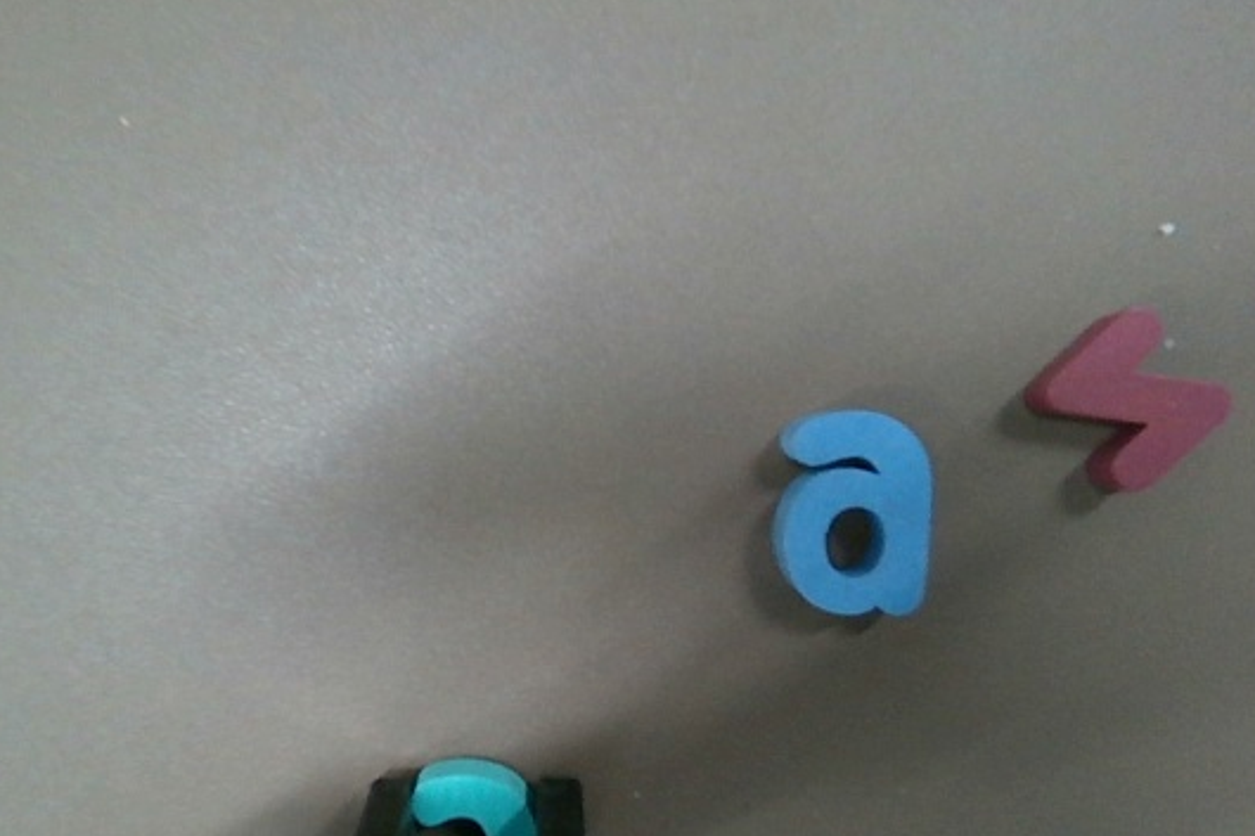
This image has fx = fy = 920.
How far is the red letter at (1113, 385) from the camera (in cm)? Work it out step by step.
Actual size ~ 2.6 cm
Opposite edges: (1075, 343), (1180, 459)
Size in pixels = sqrt((1180 - 1075)**2 + (459 - 343)**2) = 156 px
Depth = focal length * actual size / size in pixels = 920 * 2.6 / 156 = 15.3 cm
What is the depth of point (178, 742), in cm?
15.9
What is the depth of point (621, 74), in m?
0.15
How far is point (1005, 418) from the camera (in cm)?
15.4
